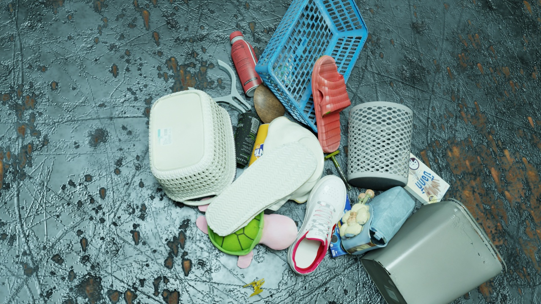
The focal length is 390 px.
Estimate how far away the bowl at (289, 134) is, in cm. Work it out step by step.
Opposite edges: (274, 119), (313, 186)
Real size across the view ≈ 18.5 cm
Apparent size = √((313 - 274)² + (186 - 119)²) = 78 px
Depth = focal length × real size / apparent size = 390 × 18.5 / 78 = 92.5 cm
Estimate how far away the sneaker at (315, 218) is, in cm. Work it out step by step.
Opposite edges: (336, 175), (299, 274)
Real size across the view ≈ 23.7 cm
Apparent size = √((336 - 299)² + (274 - 175)²) = 106 px
Depth = focal length × real size / apparent size = 390 × 23.7 / 106 = 87.2 cm
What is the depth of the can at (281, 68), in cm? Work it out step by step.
Opposite edges: (282, 50), (282, 85)
Real size across the view ≈ 9.4 cm
Apparent size = 85 - 50 = 35 px
Depth = focal length × real size / apparent size = 390 × 9.4 / 35 = 104.7 cm
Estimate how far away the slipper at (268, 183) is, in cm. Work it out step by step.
Opposite edges: (215, 233), (306, 146)
Real size across the view ≈ 27.2 cm
Apparent size = √((306 - 215)² + (233 - 146)²) = 126 px
Depth = focal length × real size / apparent size = 390 × 27.2 / 126 = 84.2 cm
